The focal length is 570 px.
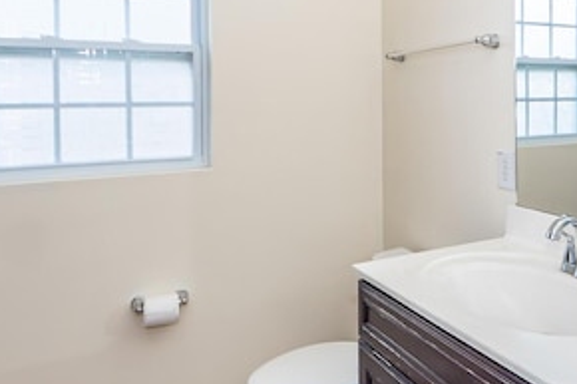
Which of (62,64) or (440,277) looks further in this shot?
(62,64)

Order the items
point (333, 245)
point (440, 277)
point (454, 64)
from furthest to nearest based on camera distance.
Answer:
1. point (333, 245)
2. point (454, 64)
3. point (440, 277)

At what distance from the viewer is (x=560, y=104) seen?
1.54m

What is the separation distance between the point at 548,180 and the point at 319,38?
45.8 inches

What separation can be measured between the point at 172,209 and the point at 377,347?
3.53ft

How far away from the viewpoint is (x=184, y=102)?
2.31 metres

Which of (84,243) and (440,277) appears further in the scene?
(84,243)

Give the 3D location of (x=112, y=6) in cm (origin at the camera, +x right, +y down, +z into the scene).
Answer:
(-60, -66, 221)

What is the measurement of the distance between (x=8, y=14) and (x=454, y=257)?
1.67 meters

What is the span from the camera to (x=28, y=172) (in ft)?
6.99

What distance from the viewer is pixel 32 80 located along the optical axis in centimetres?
215

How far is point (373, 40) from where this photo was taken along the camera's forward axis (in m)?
2.43

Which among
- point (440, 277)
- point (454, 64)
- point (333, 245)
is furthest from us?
point (333, 245)

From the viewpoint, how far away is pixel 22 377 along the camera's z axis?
6.93 feet

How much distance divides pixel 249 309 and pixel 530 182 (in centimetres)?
123

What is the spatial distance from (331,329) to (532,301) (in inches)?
47.7

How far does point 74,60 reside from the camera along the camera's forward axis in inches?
86.1

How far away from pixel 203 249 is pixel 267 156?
431mm

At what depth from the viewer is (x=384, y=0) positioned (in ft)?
7.82

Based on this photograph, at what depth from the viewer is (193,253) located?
2.26 m

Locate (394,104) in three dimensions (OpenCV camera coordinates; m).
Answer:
(0.46, -0.37, 2.35)

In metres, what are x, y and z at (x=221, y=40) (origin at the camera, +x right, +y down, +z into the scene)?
(-0.23, -0.56, 2.21)
